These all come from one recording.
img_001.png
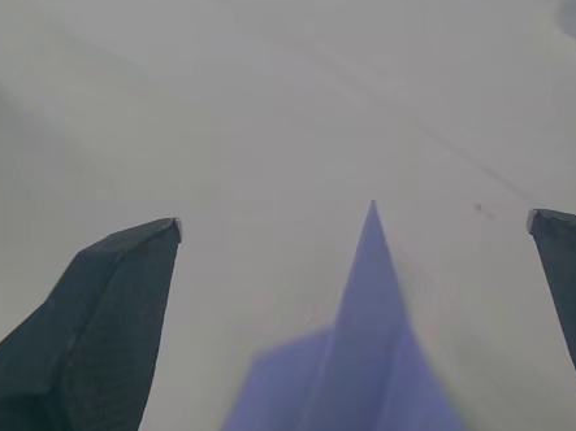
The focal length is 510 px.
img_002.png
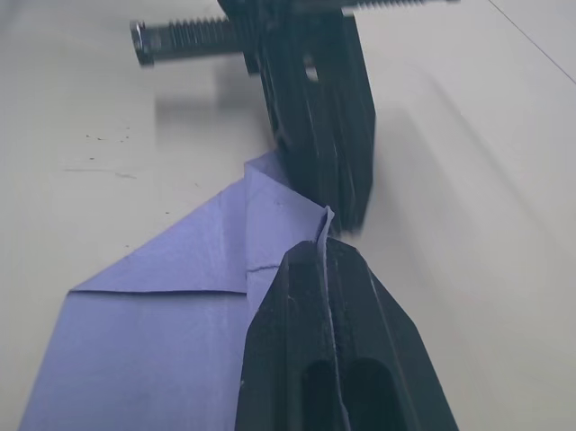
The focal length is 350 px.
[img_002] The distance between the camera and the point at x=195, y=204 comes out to 117 mm.
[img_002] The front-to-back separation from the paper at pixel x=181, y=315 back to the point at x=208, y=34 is 37 mm.
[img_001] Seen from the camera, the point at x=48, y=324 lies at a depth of 66 mm.
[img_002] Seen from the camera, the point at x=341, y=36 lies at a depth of 117 mm.
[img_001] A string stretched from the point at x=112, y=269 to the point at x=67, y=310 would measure 9 mm.
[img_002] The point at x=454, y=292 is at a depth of 122 mm.
